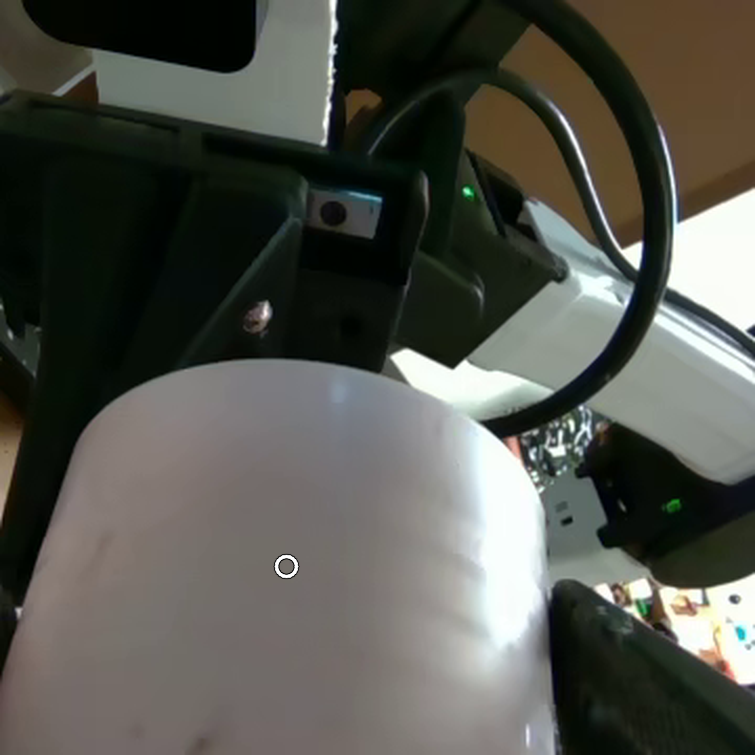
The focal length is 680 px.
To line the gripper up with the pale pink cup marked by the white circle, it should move 0.00 m to the right and 0.02 m up.
